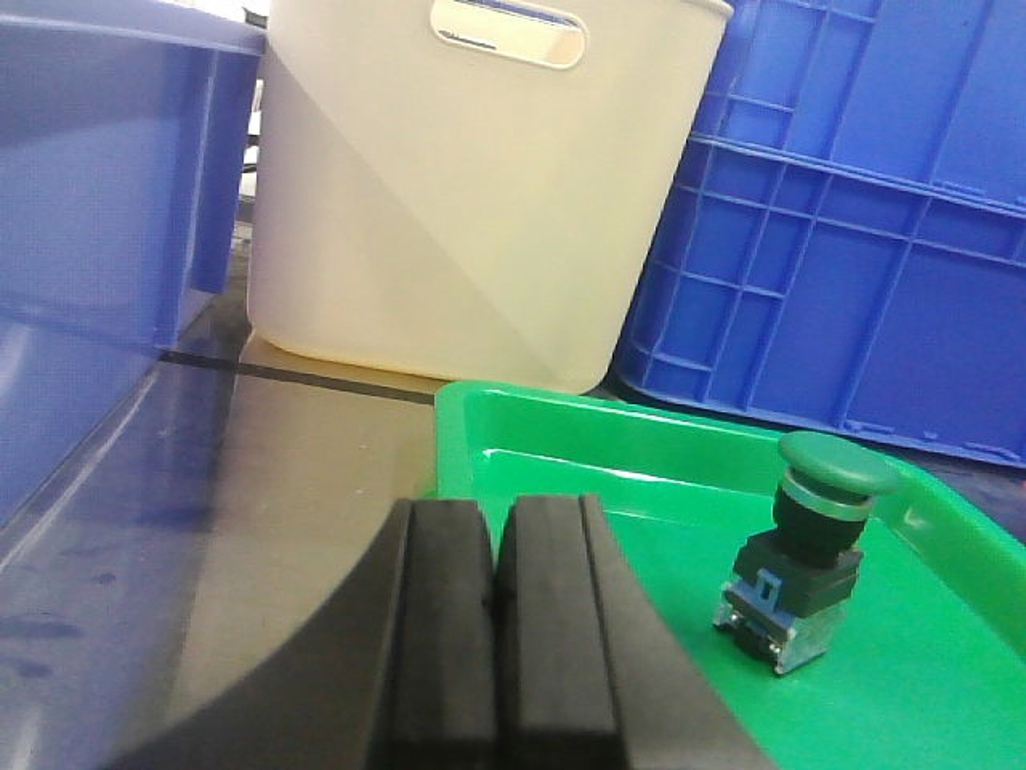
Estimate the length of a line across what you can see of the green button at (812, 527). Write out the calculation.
True size ≈ 7.8 cm
Edges: (761, 657), (847, 442)
Size in pixels = sqrt((847 - 761)^2 + (657 - 442)^2) = 232 px
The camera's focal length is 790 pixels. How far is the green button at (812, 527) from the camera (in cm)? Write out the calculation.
Depth = focal length * true size / size in pixels = 790 * 7.8 / 232 = 26.6 cm
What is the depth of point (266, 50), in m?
0.402
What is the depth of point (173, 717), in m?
0.213
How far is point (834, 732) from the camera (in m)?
0.248
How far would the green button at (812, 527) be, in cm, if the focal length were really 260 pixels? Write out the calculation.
Depth = focal length * true size / size in pixels = 260 * 7.8 / 232 = 8.7 cm
